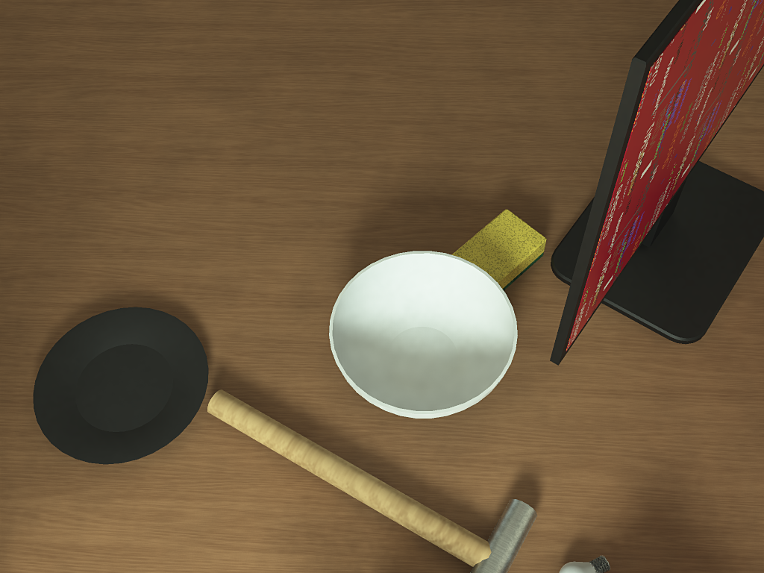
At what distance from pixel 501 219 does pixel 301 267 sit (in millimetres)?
214

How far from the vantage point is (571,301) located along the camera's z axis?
2.176 feet

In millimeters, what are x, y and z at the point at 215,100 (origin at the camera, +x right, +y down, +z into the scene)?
(-198, -221, 1093)

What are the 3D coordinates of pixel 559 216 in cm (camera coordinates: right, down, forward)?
(19.0, -7.5, 98.8)

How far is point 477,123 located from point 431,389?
34.8 centimetres

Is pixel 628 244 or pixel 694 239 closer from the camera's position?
pixel 628 244

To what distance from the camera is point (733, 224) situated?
3.162ft

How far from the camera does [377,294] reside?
0.905 metres

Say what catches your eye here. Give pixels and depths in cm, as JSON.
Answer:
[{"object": "sponge", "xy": [504, 248], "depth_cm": 93.0}, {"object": "bowl", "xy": [423, 333], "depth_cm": 91.0}]

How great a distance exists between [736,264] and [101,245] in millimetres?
664

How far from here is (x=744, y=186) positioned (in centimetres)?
99.1

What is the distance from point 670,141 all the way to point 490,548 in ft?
1.193

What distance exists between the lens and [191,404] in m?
0.865

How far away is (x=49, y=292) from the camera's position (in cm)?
95.2

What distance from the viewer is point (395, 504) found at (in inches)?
31.29

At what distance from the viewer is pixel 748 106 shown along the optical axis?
1.066 metres

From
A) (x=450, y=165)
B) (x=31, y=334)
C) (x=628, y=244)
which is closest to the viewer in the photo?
(x=628, y=244)

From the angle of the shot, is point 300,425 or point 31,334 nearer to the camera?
point 300,425
